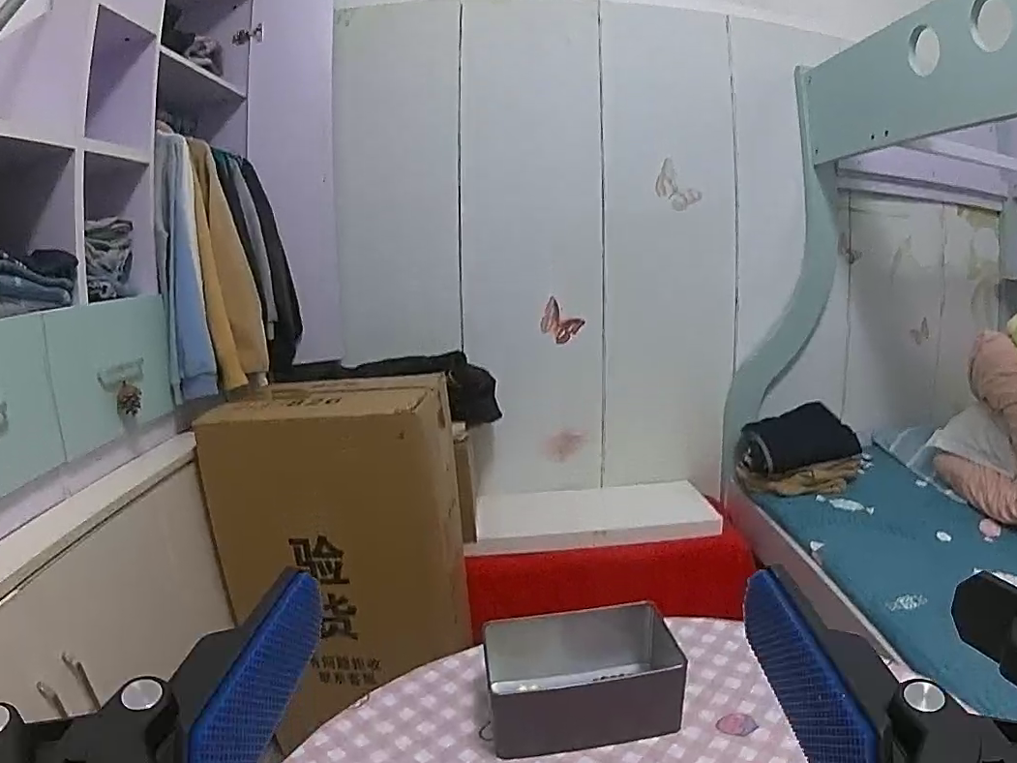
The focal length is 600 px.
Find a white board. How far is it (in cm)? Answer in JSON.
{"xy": [532, 54], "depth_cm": 151.6}
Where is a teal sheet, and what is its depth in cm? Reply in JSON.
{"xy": [898, 539], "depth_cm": 122.4}
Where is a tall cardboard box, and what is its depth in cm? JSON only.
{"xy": [333, 482], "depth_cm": 99.5}
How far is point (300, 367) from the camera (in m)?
1.581
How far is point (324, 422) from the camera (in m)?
0.966
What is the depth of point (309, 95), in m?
1.431
